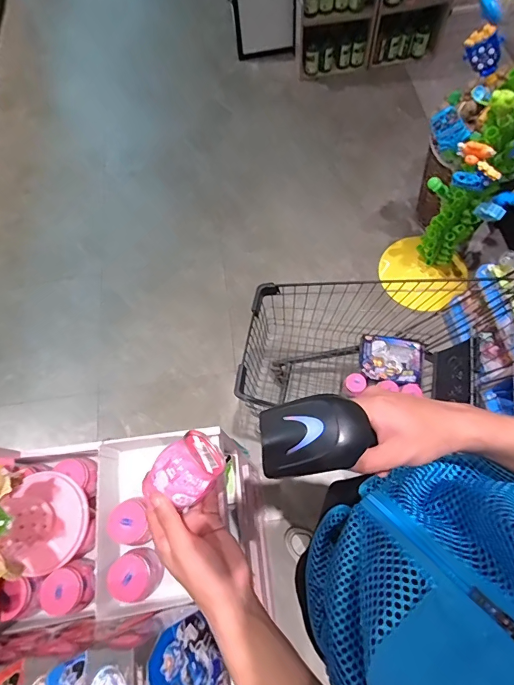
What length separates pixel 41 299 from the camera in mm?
1902

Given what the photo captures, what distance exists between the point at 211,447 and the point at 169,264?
1540 millimetres

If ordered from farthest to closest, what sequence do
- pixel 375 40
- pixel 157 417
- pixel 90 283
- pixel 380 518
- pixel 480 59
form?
pixel 375 40, pixel 90 283, pixel 157 417, pixel 480 59, pixel 380 518

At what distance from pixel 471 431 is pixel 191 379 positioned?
1456mm

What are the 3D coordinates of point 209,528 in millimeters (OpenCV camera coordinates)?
(-53, 209, 439)

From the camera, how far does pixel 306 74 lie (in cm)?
228.9

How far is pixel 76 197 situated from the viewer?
79.72 inches

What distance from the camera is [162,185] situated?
2052mm

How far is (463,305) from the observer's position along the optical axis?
1.097 meters

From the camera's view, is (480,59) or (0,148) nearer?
(480,59)

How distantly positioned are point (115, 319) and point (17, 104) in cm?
148.6

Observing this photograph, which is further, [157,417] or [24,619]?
[157,417]

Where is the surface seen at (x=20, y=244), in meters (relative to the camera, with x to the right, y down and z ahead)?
(-1.176, -0.490, 1.945)

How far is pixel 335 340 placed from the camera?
126.1 cm

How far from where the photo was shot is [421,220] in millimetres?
1857

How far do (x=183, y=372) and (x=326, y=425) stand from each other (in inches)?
57.12

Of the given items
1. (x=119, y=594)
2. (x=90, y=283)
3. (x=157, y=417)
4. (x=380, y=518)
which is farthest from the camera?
(x=90, y=283)

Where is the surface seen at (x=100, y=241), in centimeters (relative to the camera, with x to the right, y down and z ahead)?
(-77.7, -50.5, 194.6)

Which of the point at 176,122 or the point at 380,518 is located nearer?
the point at 380,518

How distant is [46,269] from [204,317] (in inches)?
33.73

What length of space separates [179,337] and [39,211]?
3.386ft

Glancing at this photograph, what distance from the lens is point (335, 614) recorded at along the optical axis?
1.345ft

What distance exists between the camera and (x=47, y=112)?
221.0cm
